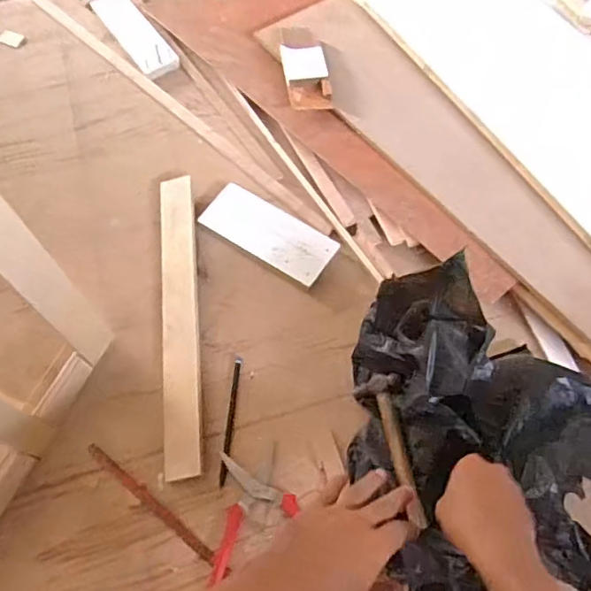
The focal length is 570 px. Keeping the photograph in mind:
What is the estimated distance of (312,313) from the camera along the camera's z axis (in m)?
0.797

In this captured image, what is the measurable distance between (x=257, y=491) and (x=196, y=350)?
0.202 meters

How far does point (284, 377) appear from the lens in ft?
2.488

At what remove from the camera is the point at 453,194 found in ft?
2.951

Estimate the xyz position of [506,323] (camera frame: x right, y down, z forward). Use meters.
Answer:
(0.292, 0.039, 0.786)

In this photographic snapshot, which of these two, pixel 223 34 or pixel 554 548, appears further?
pixel 223 34

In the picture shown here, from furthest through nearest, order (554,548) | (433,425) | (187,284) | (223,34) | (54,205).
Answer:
(223,34), (54,205), (187,284), (433,425), (554,548)

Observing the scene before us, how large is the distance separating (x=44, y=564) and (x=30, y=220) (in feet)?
1.644

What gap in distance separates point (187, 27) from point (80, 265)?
0.490m

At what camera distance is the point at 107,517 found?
69.9 cm

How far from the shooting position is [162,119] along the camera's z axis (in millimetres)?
965

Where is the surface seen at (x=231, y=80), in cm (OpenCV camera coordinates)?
(-11.0, -36.6, 97.0)

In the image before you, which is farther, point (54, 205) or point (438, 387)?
point (54, 205)

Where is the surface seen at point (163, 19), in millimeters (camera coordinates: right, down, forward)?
(-243, -509, 1046)

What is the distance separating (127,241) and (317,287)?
0.312 metres

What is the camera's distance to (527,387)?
2.180 ft

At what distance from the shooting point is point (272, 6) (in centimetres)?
101.0

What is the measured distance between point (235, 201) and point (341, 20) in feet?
1.237

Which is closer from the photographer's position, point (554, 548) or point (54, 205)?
point (554, 548)

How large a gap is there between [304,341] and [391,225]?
21.6cm

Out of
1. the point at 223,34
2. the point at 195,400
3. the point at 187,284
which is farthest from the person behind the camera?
the point at 223,34

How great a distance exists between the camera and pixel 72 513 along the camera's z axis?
70.0cm

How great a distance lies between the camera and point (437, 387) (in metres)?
0.601
